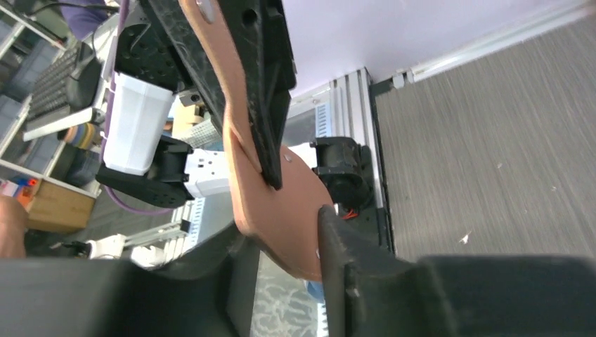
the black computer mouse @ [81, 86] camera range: 49.8 centimetres
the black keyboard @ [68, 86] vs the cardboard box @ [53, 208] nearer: The black keyboard
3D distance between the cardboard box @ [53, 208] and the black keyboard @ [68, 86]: 316.7 centimetres
